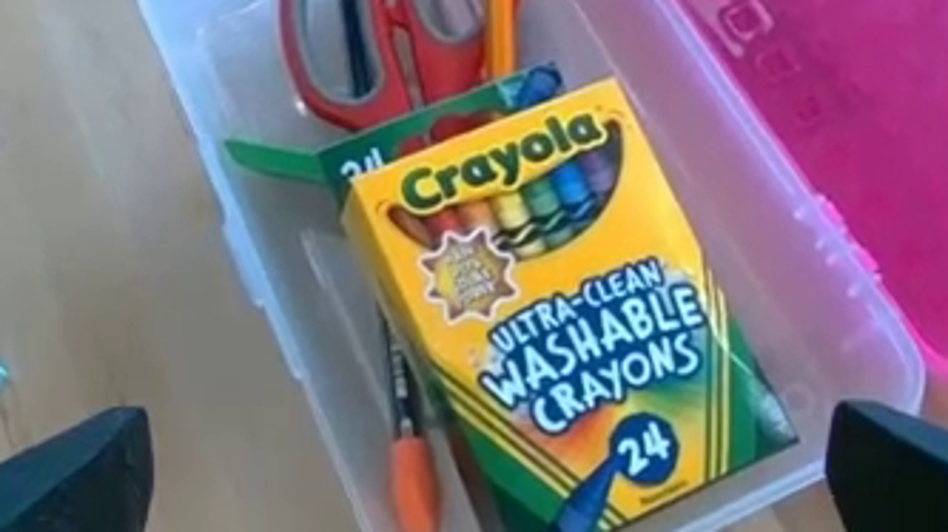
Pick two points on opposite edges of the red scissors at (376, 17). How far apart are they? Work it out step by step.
Real size ≈ 4.9 cm
Opposite edges: (280, 17), (442, 17)
Size in pixels = 442 - 280 = 162 px
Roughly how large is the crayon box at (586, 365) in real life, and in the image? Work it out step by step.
Real size ≈ 9.4 cm
Opposite edges: (471, 131), (657, 509)
Size in pixels = √((657 - 471)² + (509 - 131)²) = 421 px
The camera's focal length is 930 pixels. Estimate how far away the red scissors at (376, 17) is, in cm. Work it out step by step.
Depth = focal length · real size / size in pixels = 930 · 4.9 / 162 = 28.1 cm
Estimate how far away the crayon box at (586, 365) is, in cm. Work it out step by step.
Depth = focal length · real size / size in pixels = 930 · 9.4 / 421 = 20.8 cm
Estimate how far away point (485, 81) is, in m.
0.257
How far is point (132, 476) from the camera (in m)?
0.099
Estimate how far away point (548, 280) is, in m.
0.207
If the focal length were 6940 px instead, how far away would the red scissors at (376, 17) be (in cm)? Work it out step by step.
Depth = focal length · real size / size in pixels = 6940 · 4.9 / 162 = 209.9 cm
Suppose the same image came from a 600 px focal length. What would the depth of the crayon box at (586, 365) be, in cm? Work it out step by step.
Depth = focal length · real size / size in pixels = 600 · 9.4 / 421 = 13.4 cm
